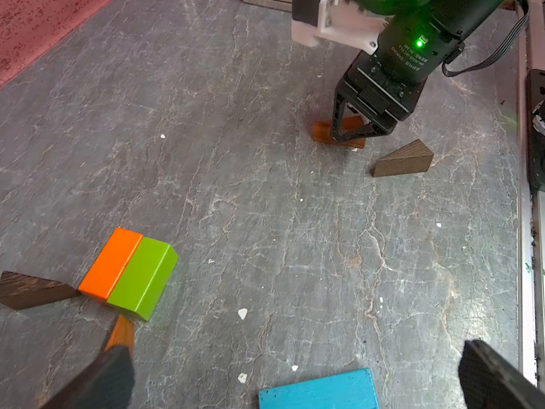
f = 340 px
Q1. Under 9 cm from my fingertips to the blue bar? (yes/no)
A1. no

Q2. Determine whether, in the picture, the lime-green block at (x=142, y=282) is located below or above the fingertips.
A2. above

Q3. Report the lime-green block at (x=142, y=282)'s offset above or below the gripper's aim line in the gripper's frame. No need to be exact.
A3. 13 cm down

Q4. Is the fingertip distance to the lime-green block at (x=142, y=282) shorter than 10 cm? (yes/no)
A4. no

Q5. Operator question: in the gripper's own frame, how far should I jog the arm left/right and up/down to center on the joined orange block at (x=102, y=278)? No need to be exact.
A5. 17 cm to the left, 13 cm down

